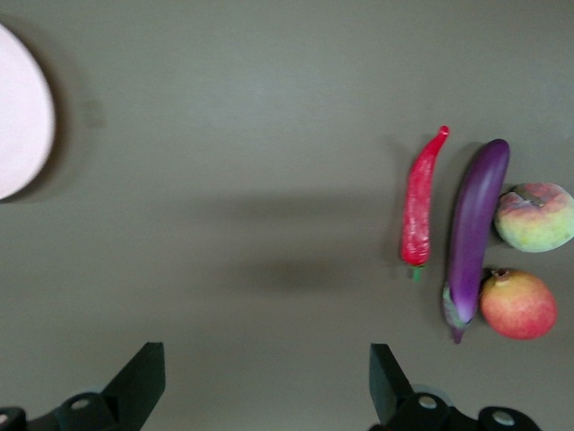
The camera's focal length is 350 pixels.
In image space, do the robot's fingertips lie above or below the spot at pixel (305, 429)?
above
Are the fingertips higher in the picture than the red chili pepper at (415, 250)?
no
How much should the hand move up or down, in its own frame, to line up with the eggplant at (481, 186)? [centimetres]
7.9 cm up
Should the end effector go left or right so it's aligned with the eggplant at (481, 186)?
right
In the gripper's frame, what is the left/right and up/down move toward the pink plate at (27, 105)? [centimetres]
26.9 cm left, 16.5 cm up
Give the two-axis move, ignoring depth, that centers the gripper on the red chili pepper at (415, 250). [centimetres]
15.5 cm right, 0.5 cm up
